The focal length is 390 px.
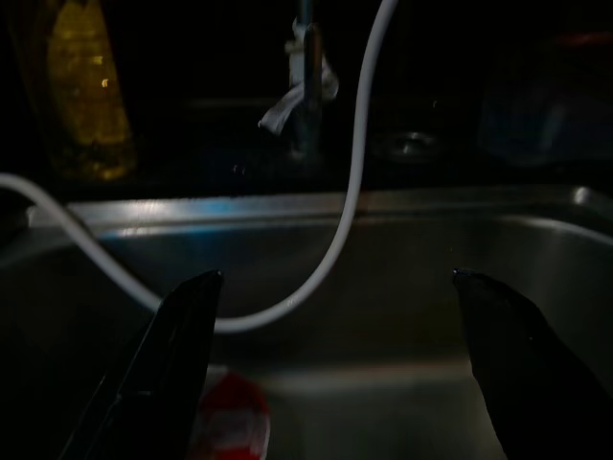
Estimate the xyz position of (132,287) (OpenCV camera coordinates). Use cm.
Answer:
(-14.1, 5.1, 31.5)

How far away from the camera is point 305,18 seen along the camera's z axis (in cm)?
32.6

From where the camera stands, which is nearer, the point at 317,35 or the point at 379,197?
the point at 317,35

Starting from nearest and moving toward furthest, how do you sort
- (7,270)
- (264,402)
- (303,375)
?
(7,270) → (264,402) → (303,375)

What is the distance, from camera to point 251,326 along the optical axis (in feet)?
1.087

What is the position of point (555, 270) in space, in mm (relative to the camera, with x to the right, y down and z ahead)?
(219, 39, 334)

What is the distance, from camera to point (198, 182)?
34.9 cm

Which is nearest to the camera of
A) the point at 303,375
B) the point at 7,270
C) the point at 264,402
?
the point at 7,270

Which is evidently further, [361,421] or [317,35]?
[361,421]

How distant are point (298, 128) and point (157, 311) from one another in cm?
28.8

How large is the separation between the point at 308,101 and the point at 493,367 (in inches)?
10.45

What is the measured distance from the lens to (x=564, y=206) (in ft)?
1.127

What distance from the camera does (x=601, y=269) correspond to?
0.310 m

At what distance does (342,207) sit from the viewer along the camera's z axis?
34.3 cm

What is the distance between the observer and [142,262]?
33.8cm

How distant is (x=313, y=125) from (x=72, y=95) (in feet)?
0.698

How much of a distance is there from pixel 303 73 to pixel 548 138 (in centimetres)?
23.7

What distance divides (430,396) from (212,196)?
0.289 metres

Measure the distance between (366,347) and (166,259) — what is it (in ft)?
0.705

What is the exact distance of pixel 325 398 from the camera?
0.383 m

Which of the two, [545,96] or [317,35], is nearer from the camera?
[317,35]

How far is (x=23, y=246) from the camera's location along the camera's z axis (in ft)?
1.005

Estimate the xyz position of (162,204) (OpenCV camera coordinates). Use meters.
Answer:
(-0.127, -0.019, 0.342)
